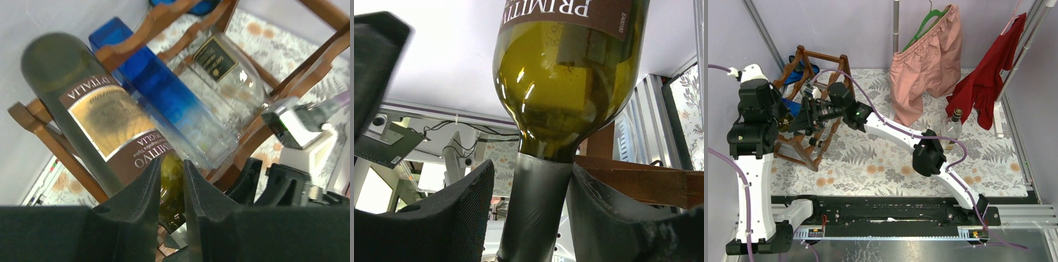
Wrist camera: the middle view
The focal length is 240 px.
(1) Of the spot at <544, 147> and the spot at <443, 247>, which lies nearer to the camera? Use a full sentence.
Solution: Of the two, the spot at <544, 147> and the spot at <443, 247>, the one nearest the camera is the spot at <443, 247>.
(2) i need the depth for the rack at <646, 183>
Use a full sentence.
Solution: The range from the camera to the rack at <646, 183> is 11.1 cm.
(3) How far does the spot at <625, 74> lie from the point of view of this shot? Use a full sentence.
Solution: Looking through the camera, the spot at <625, 74> is about 10.1 cm away.
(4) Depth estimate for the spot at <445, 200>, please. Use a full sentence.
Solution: The z-distance from the camera to the spot at <445, 200> is 8.1 cm.
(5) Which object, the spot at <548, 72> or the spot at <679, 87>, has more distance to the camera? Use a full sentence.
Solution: Depth comparison of the spot at <548, 72> and the spot at <679, 87>: the farther is the spot at <679, 87>.
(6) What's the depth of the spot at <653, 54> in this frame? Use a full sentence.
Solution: The z-distance from the camera to the spot at <653, 54> is 43.9 cm.
